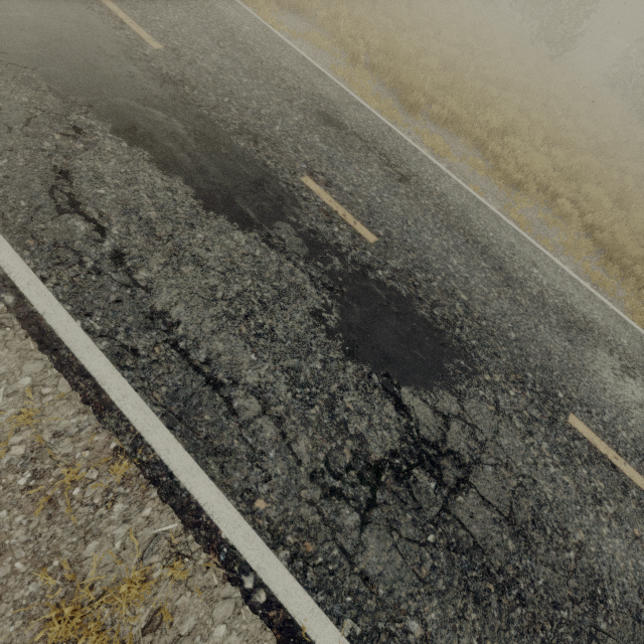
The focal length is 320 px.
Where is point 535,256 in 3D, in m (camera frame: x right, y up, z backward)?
(4.19, 1.29, -6.31)

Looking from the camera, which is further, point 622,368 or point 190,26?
point 190,26

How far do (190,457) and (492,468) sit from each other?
3.06 m

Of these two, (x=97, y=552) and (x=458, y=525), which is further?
(x=458, y=525)

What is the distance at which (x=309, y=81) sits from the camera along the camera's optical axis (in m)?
6.88

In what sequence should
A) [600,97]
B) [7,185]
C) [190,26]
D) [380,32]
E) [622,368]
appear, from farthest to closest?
[600,97] → [380,32] → [190,26] → [622,368] → [7,185]

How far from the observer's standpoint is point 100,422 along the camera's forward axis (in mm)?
2693

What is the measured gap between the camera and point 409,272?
4.62m

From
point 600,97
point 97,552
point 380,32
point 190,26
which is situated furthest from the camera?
point 600,97

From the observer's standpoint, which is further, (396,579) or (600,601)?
(600,601)

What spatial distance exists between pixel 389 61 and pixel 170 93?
7.07 m

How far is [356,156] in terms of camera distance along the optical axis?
5836 mm

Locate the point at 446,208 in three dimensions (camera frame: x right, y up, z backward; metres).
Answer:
(2.32, 2.11, -6.00)

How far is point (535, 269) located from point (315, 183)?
4.36 m

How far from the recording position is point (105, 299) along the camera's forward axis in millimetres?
3098

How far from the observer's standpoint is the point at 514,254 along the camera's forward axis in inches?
237

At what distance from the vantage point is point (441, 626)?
8.61 feet

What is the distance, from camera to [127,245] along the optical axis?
344 cm

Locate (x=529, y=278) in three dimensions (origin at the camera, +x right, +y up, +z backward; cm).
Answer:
(370, 78, -573)

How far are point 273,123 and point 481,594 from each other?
6.71m

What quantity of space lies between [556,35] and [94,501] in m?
27.0

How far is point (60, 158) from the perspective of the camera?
3.72 m

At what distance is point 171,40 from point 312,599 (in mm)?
8258
